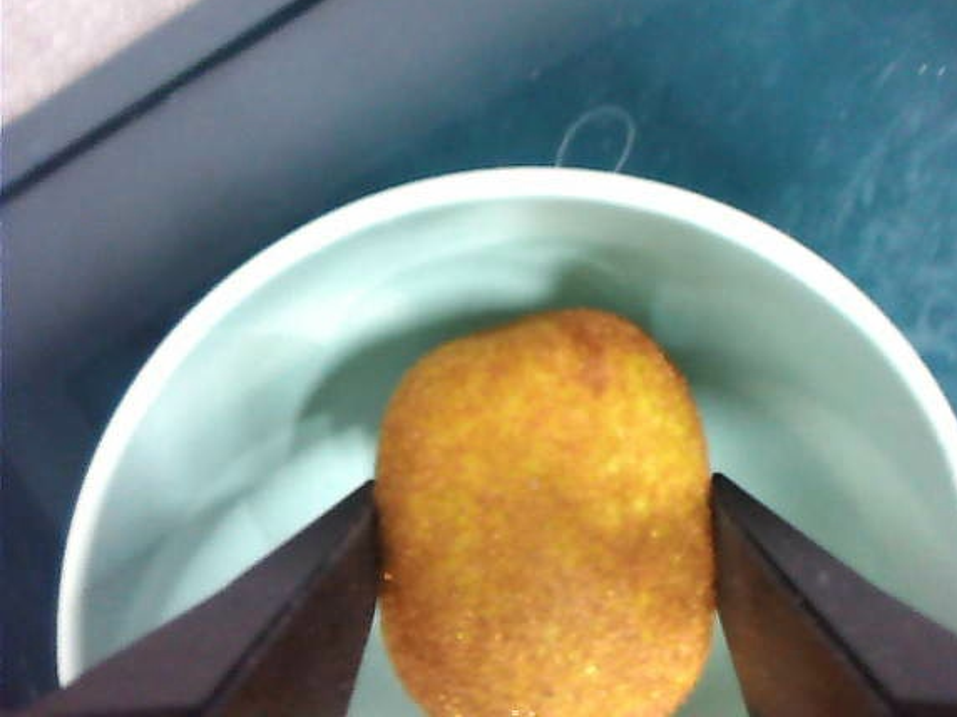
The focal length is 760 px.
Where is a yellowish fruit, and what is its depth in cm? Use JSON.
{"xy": [544, 515], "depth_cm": 10.5}
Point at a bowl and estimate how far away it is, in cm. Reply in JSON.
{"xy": [220, 383], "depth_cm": 10.6}
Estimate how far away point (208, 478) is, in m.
0.116
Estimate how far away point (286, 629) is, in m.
0.084
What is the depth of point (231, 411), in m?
0.113
